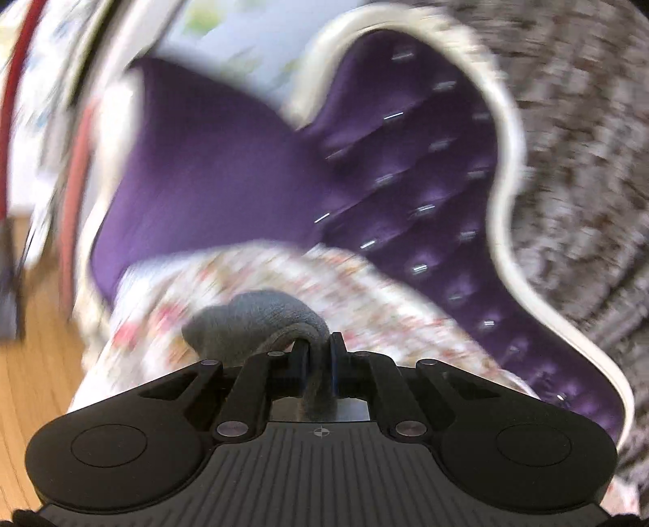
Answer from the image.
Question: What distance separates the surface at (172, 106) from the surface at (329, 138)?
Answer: 27.8 cm

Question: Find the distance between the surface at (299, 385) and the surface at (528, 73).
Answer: 75.8 cm

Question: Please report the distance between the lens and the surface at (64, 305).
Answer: 45.6 cm

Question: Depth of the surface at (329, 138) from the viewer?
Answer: 44.7 cm

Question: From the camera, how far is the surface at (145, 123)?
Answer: 20.6 cm

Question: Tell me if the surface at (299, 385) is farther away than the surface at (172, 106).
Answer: No

